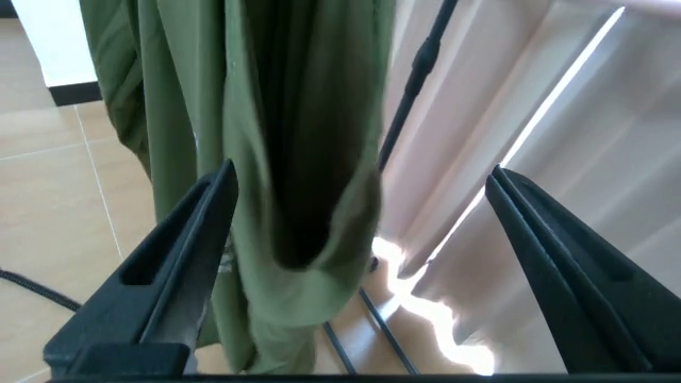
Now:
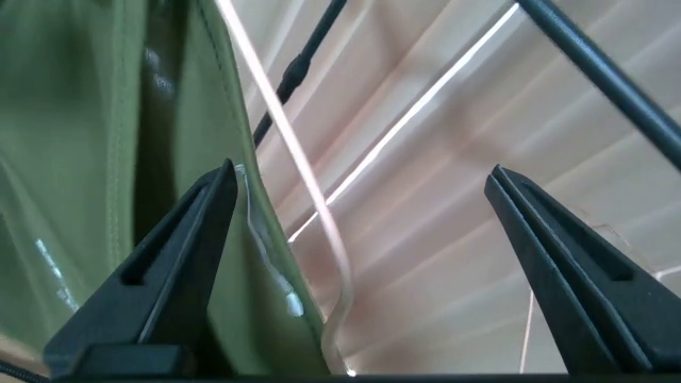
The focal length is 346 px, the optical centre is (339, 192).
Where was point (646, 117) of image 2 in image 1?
out of view
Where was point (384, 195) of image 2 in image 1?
[542, 187]
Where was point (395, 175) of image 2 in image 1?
[552, 160]
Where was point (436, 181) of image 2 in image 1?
[615, 155]
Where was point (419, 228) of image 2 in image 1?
[599, 219]
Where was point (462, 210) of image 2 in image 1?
[664, 184]
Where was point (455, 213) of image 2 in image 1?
[653, 190]
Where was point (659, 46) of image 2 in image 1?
out of view
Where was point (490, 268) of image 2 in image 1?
out of view
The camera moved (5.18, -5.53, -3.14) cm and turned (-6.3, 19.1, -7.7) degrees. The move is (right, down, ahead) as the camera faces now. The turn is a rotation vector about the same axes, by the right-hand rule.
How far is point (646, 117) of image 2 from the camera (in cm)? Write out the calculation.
Match in image 1: out of view, so can't triangulate
Estimated depth ~ 26.3 cm
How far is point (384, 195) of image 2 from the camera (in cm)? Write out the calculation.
Match in image 1: (542, 187)
Lens distortion: small
With the camera's turn undone = (542, 187) rotated by (6.3, -19.1, 7.7) degrees = (410, 168)
Disparity in y = 168 - 195 = -27 px
Pixels from centre = 168 - 192 = -24 px
Depth = (focal length * move down - pixels from centre * move ahead) / disparity = (346 * (-5.53) - (-24) * (-3.14)) / (-27) = (-1913.38 - 75.36) / (-27) = -1988.74 / (-27) = 73.7 cm
